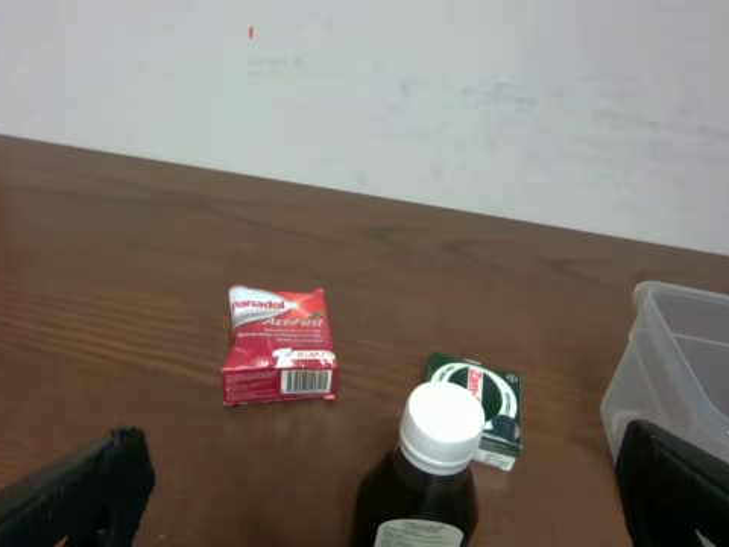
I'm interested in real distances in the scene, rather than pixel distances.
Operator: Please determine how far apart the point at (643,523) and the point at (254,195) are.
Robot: Around 0.547 m.
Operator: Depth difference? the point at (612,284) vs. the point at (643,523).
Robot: Around 0.422 m.
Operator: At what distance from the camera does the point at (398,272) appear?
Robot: Around 0.476 m.
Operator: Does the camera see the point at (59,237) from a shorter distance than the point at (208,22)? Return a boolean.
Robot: True
